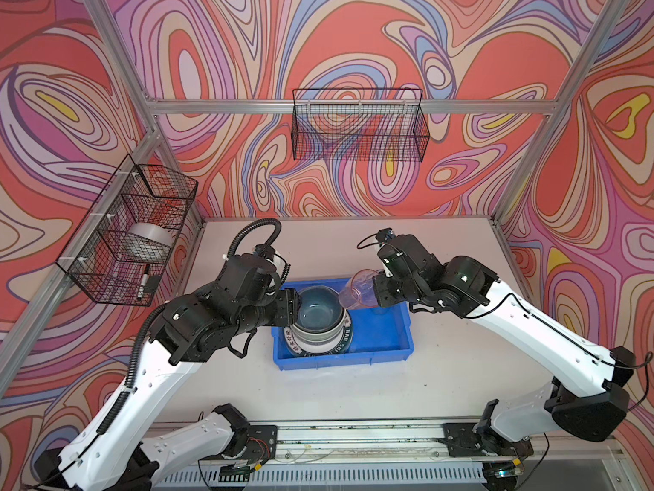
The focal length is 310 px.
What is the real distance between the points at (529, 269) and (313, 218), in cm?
81.7
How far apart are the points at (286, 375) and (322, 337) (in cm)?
17.0
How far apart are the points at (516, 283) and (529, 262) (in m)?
0.108
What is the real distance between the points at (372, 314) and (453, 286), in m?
0.556
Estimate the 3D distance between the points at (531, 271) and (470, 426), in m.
0.590
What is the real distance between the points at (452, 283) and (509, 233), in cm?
93.9
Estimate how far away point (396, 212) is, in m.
1.275
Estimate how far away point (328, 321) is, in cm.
86.1
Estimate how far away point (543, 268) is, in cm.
101.6
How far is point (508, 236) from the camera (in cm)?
123.3
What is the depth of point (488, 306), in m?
0.437
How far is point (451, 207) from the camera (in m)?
1.274
